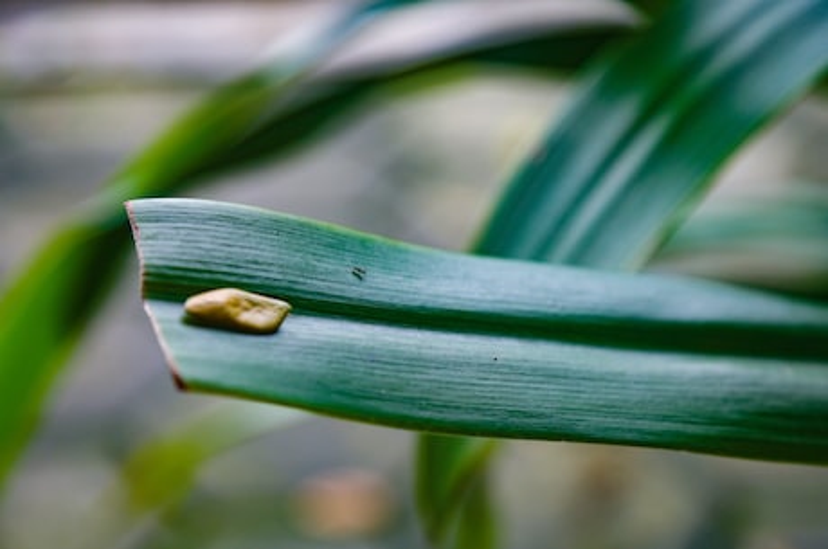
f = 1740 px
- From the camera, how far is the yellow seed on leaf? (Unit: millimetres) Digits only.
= 168
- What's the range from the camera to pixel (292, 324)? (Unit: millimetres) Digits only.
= 172
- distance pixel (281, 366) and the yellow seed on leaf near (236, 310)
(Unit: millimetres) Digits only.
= 7
